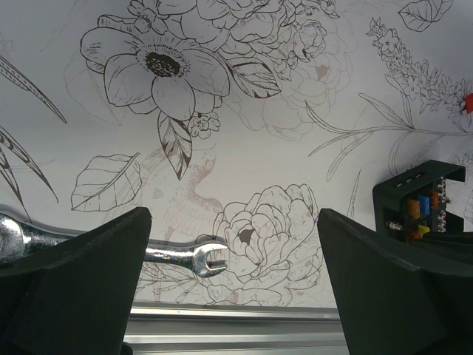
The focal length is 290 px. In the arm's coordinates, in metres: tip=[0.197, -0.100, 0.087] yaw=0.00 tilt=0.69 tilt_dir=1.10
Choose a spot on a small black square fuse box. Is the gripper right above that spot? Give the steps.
Small black square fuse box: pixel (411, 201)
Going straight down, the gripper lands at: (191, 174)
Gap right in the image ~ 0.207 m
Gap up in the image ~ -0.041 m
Image right, in the arm's axes = (cos(yaw), sin(yaw)) = (cos(0.00), sin(0.00)) = (1.000, 0.000)
Image up, in the arm's axes = (-sin(yaw), cos(yaw)) = (0.000, 1.000)
Move = gap right * image right + gap up * image up = 0.207 * (1.000, 0.000) + (-0.041) * (0.000, 1.000) = (0.207, -0.041) m
Target = tip + move = (0.197, -0.100) + (0.207, -0.041) = (0.404, -0.141) m
Distance to move = sqrt(0.207**2 + (-0.041)**2) = 0.211 m
Lined up (within 0.02 m)? 0.211 >= 0.02, so no
